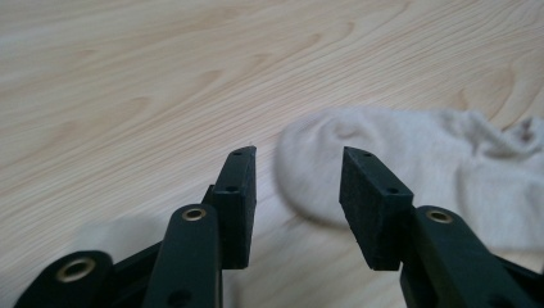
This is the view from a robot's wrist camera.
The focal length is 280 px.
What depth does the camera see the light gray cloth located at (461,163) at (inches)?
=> Approximately 6.1 inches
